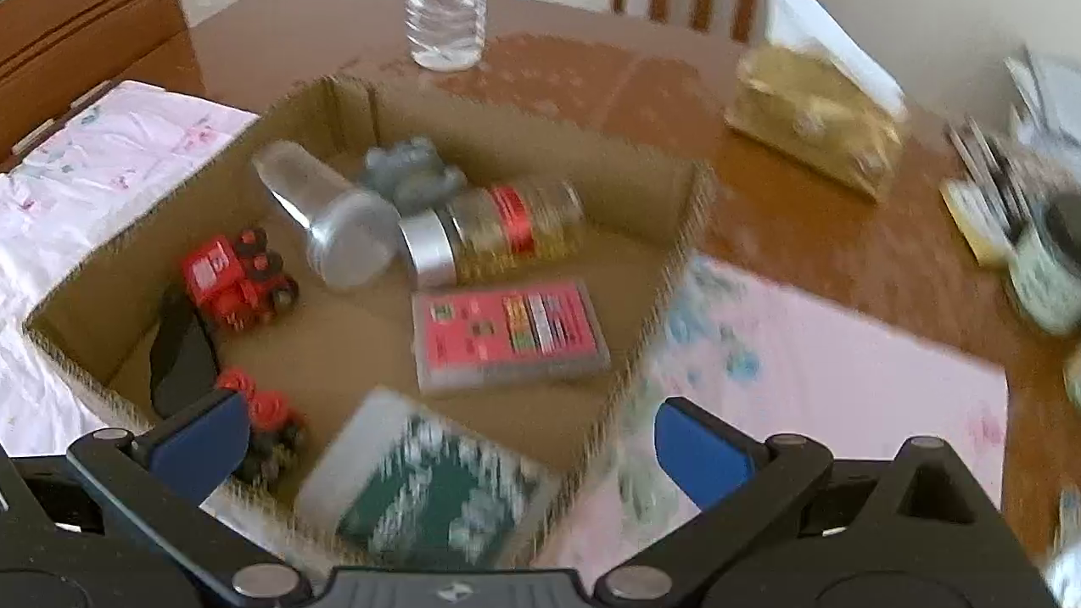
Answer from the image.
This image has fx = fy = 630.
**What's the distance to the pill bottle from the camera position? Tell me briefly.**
Depth: 30.7cm.

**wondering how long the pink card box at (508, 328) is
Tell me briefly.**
It measures roughly 8.8cm.

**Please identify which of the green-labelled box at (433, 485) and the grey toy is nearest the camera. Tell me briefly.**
That would be the green-labelled box.

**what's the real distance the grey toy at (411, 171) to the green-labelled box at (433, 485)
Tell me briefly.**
Best guess: 18.7cm.

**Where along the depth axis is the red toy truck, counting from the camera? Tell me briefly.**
Estimated at 30.4cm.

